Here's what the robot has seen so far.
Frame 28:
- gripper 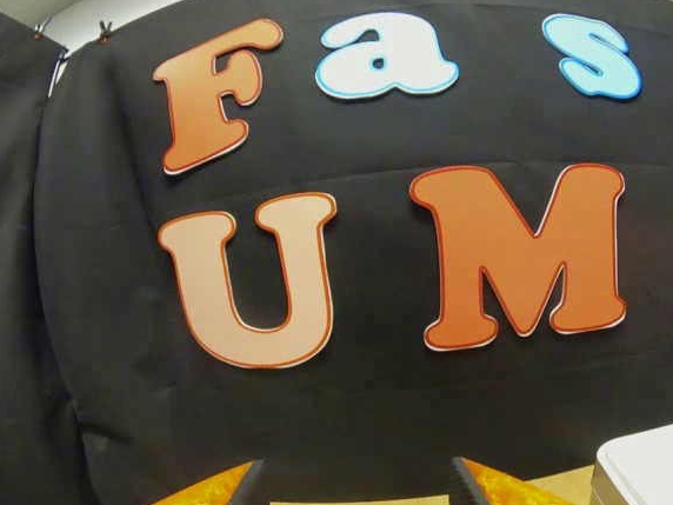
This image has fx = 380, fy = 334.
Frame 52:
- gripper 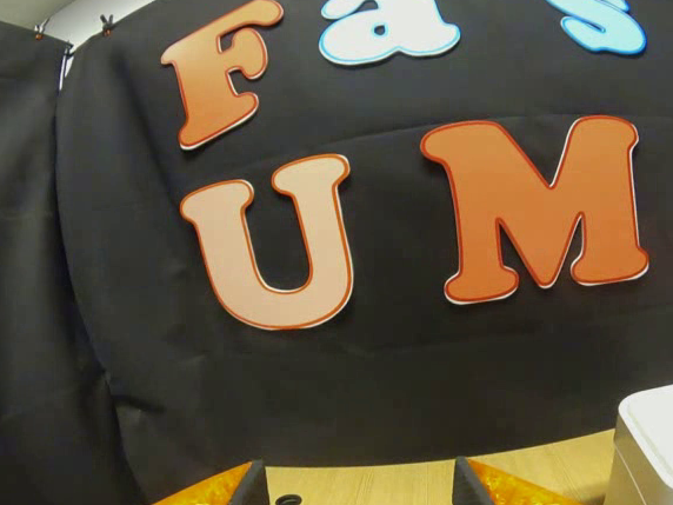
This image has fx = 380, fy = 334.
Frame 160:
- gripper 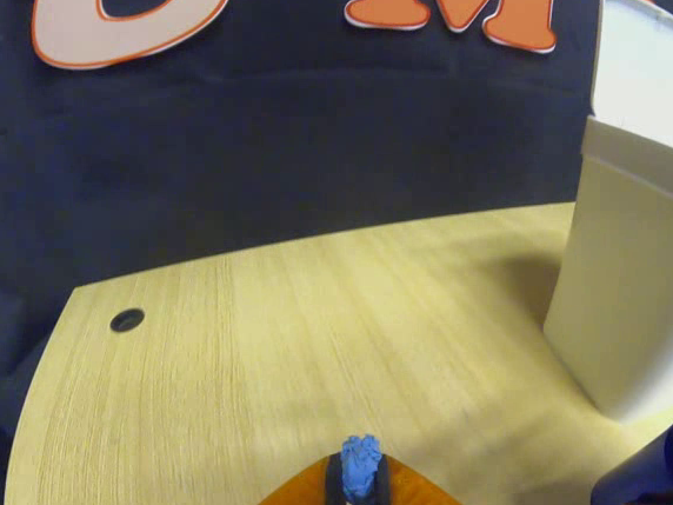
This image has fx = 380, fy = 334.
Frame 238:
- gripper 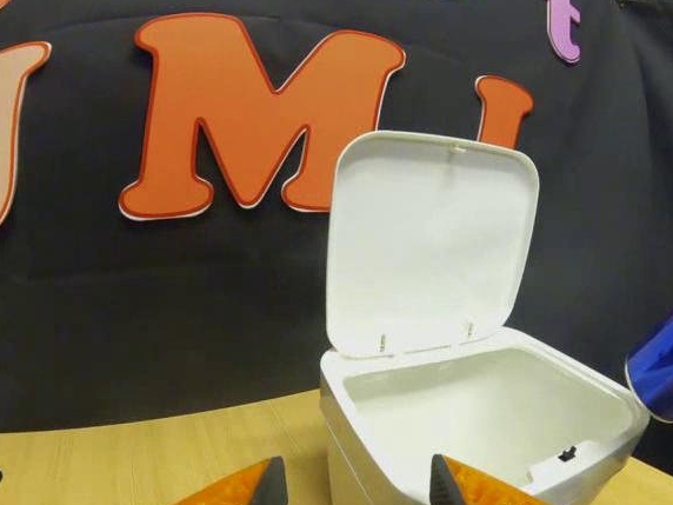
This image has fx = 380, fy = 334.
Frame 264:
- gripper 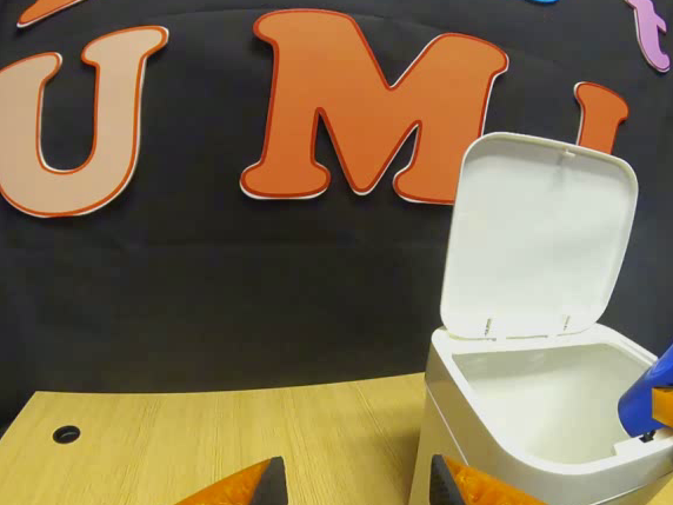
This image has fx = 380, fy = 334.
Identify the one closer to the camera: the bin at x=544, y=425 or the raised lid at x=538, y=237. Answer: the raised lid
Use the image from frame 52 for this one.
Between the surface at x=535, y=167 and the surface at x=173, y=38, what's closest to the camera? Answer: the surface at x=535, y=167
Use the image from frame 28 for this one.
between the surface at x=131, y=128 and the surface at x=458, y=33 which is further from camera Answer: the surface at x=131, y=128
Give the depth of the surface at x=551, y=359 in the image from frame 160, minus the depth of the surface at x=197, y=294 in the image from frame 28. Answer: -184 millimetres
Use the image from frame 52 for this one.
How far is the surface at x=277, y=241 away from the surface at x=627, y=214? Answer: around 538 millimetres
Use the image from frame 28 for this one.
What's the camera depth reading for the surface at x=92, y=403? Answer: around 527 millimetres
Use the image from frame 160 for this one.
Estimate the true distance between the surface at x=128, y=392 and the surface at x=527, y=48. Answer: around 796 millimetres
